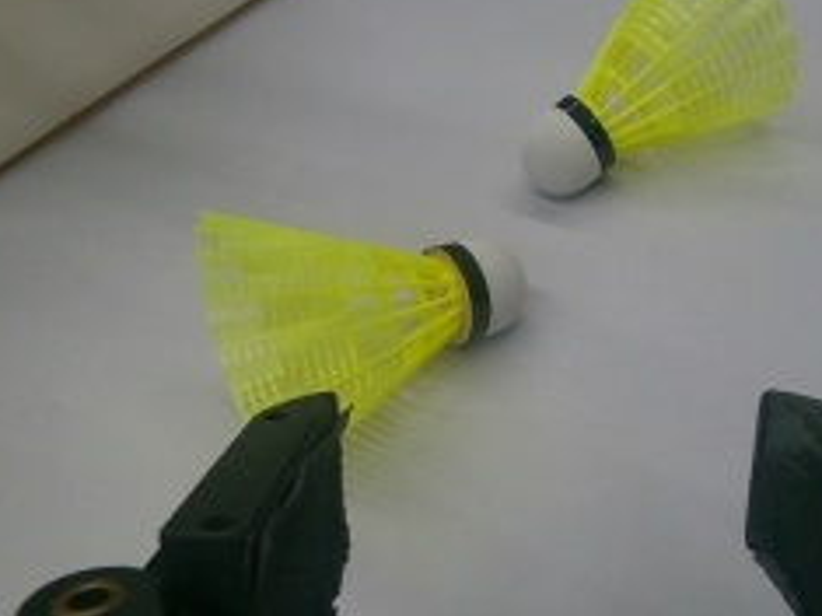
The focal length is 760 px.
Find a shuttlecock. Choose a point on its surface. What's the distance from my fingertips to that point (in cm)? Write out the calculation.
Where the fingertips would meet: pixel (544, 453), depth ≈ 11.2 cm
Shuttlecock: pixel (690, 75), depth ≈ 22.6 cm
Forward = object depth - fingertip depth = 22.6 - 11.2 = 11.4 cm
Right of the fingertips ≈ 5.3 cm
Down from the fingertips ≈ -10.5 cm
Total distance = √(forward² + right² + down²) = √(11.4² + 5.3² + (-10.5)²) = 16.4 cm
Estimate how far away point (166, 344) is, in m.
0.23
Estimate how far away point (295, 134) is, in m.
0.29
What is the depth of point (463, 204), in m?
0.25
